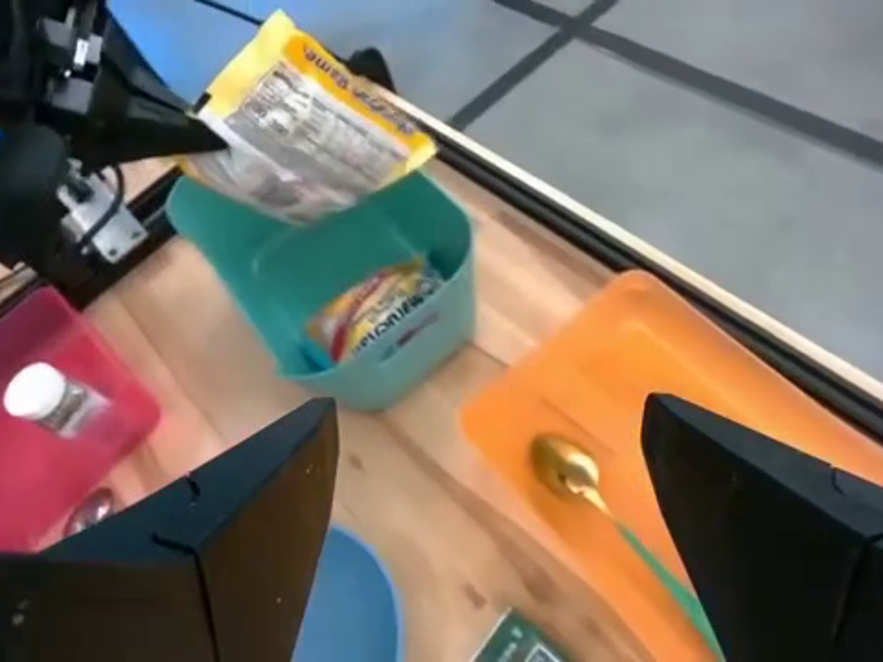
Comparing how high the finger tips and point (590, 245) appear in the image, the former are lower.
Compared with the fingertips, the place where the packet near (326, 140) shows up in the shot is higher.
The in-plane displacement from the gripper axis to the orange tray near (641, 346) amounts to 14.9 cm right and 13.4 cm down.
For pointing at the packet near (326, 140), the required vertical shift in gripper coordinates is up.
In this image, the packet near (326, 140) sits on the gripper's left.
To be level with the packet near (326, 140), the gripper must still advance 27.9 cm.
